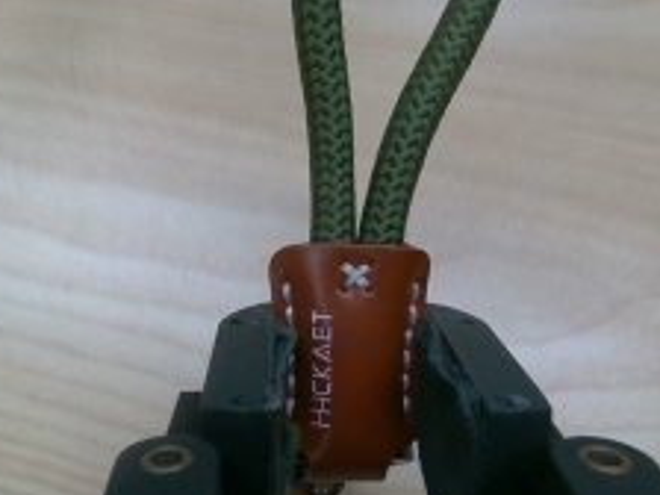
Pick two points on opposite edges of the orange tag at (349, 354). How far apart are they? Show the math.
Real span ≈ 3.4 cm
Edges: (349, 246), (349, 478)
Span in the image = 478 − 246 = 232 px
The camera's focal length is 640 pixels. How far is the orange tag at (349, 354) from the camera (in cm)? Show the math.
Distance from the camera = focal length × real span / span in the image = 640 × 3.4 / 232 = 9.4 cm
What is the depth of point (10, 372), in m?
0.17
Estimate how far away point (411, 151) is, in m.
0.10
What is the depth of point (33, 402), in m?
0.16
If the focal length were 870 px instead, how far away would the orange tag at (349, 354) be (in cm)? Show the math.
Distance from the camera = focal length × real span / span in the image = 870 × 3.4 / 232 = 12.8 cm
